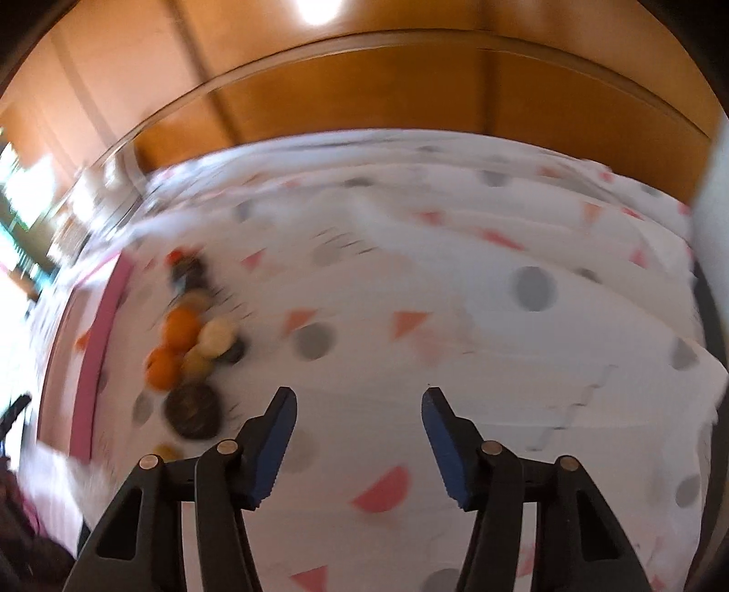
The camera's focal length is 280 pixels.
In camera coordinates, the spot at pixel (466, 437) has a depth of 80 mm.
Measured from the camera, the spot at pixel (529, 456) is 135 mm away.
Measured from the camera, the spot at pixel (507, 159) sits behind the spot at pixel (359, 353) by 70 mm.
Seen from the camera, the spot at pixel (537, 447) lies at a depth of 136 mm.
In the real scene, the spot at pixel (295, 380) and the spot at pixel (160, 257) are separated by 284 mm, point to point.
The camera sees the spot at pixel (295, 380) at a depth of 193 mm.
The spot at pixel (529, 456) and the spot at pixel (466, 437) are 103 mm apart.
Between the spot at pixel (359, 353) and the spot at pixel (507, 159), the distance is 289 mm.
